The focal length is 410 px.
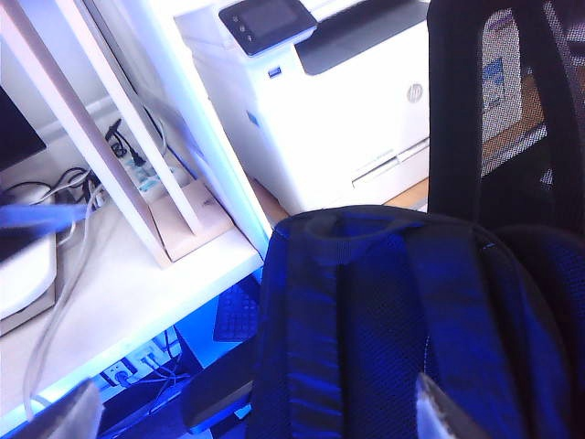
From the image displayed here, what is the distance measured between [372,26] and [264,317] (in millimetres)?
433

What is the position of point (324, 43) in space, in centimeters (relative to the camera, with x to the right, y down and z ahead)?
(3.9, -25.3, 60.5)

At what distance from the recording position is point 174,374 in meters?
1.386

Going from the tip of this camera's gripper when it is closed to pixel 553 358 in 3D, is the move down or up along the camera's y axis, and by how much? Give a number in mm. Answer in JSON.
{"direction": "down", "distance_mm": 71}

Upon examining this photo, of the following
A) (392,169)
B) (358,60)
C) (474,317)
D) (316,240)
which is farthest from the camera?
(392,169)

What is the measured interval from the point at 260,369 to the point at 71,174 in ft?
2.387

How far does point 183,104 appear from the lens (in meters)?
0.483

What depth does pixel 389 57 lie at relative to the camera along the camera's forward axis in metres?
0.552

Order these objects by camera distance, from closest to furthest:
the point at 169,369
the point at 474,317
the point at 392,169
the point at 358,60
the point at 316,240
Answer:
1. the point at 474,317
2. the point at 316,240
3. the point at 358,60
4. the point at 392,169
5. the point at 169,369

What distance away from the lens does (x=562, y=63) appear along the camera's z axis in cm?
39.0

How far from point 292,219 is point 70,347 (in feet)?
1.145

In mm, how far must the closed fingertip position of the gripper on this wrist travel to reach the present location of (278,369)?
396

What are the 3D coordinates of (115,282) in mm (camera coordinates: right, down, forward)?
(-279, 98, 639)

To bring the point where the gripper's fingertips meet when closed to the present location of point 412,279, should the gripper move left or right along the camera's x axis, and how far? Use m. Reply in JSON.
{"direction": "right", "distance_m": 0.114}

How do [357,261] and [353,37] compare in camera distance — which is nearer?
[357,261]

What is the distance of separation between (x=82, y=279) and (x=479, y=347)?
59.7 centimetres

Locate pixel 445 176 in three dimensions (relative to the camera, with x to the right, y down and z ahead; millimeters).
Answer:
(171, -48, 482)

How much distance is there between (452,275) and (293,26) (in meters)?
0.334

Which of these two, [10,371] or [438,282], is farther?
[10,371]

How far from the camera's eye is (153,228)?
63.6cm

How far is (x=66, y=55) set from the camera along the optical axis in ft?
2.850

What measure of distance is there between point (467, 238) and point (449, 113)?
180 millimetres

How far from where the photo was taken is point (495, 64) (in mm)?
437

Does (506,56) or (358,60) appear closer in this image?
(506,56)

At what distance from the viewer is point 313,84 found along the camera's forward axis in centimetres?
52.2

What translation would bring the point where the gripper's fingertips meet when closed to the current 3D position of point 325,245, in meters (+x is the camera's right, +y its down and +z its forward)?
(0.036, -0.011, 0.299)

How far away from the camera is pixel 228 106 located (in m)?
0.650
